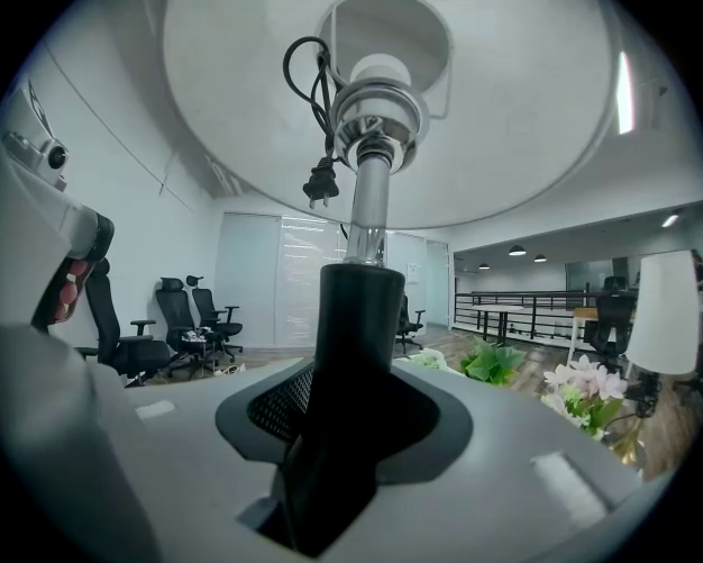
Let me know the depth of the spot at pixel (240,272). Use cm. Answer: ~255.7 cm
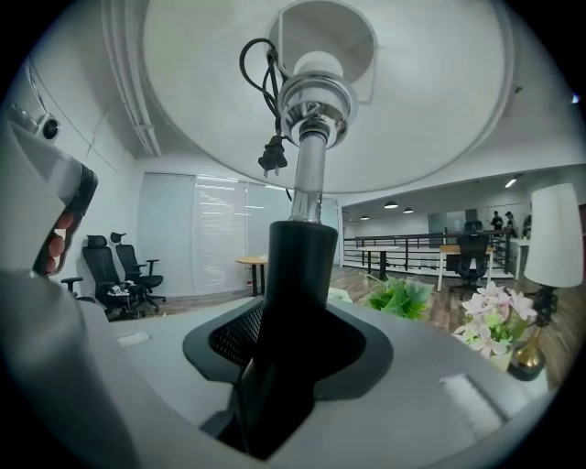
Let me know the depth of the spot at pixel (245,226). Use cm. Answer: ~287.2 cm
